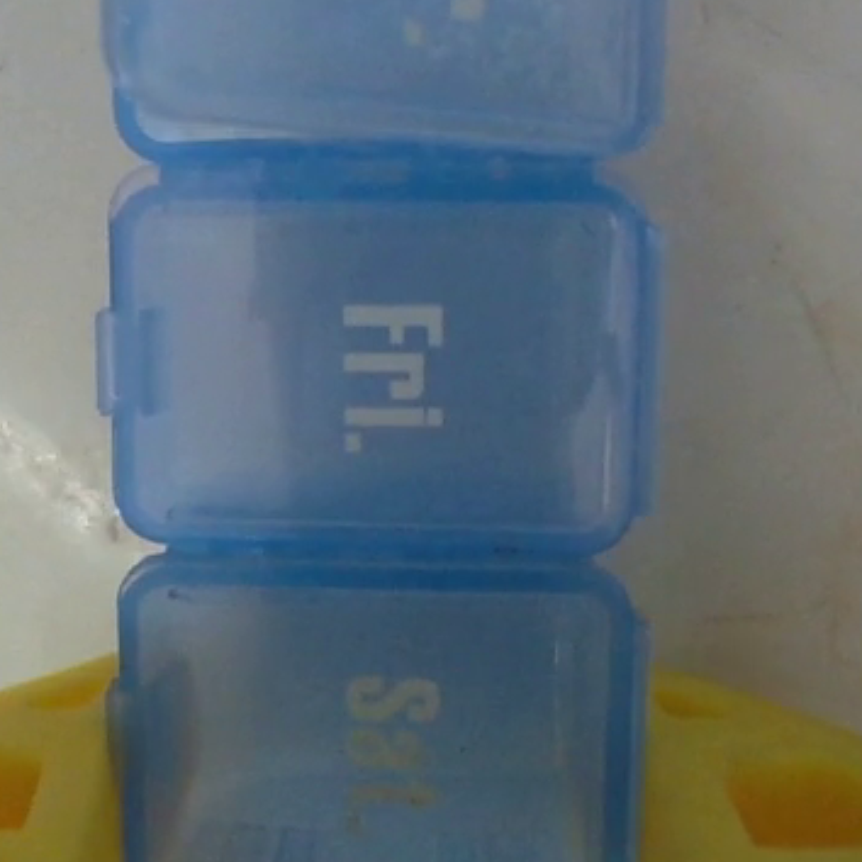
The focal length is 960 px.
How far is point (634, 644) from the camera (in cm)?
7.0
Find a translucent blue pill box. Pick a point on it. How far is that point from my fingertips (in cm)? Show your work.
Where the fingertips would meet: at (381, 702), depth ≈ 9.4 cm
Translucent blue pill box: at (354, 739), depth ≈ 7.0 cm
Forward = object depth - fingertip depth = 7.0 - 9.4 = -2.4 cm
Right of the fingertips ≈ -0.2 cm
Down from the fingertips ≈ -0.6 cm
Total distance = sqrt(forward^2 + right^2 + down^2) = sqrt((-2.4)^2 + (-0.2)^2 + (-0.6)^2) = 2.5 cm
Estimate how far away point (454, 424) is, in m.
0.068
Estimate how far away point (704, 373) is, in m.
0.088
